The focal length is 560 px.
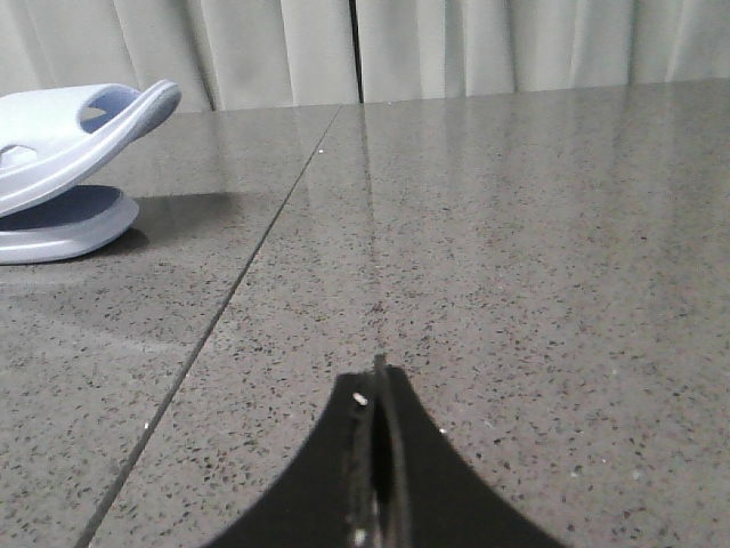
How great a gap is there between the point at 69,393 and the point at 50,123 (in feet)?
0.595

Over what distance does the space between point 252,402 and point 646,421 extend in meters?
0.152

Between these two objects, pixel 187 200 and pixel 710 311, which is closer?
pixel 710 311

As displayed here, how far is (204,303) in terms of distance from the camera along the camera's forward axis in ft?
1.020

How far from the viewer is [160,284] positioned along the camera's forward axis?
0.334m

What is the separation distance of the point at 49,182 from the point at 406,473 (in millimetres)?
336

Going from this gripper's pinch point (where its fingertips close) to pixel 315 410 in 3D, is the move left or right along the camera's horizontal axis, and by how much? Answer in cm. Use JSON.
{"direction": "left", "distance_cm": 2.2}

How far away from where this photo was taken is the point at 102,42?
0.728 m

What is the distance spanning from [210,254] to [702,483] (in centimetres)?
28.7

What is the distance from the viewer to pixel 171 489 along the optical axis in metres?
0.200

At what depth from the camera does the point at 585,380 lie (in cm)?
22.9

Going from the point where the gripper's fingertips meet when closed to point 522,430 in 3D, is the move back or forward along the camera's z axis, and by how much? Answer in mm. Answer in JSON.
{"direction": "forward", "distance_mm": 92}

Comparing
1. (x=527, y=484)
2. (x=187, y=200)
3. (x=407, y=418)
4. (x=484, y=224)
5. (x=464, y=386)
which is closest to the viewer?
(x=407, y=418)

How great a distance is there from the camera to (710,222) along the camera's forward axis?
34.3cm

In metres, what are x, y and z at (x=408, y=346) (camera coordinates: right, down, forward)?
(0.022, 0.040, 0.260)

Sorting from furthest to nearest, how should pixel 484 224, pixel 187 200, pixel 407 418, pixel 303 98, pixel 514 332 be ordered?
1. pixel 303 98
2. pixel 187 200
3. pixel 484 224
4. pixel 514 332
5. pixel 407 418

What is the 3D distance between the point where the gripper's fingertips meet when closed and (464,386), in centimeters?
12.4

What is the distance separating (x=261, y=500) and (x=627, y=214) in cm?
35.0

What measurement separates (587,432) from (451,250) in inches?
6.04

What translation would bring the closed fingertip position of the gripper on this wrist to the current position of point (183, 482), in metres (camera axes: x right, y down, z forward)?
(-0.067, 0.047, 0.085)

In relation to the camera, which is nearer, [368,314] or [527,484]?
[527,484]

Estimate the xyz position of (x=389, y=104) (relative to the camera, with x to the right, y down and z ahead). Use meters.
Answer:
(0.035, -0.195, 0.702)

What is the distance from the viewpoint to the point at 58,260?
37.8 cm

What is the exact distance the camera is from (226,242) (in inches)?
14.91

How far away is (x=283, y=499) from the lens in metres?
0.071

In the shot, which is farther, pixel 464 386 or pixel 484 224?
pixel 484 224

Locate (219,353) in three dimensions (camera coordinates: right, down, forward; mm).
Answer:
(-68, 44, 269)
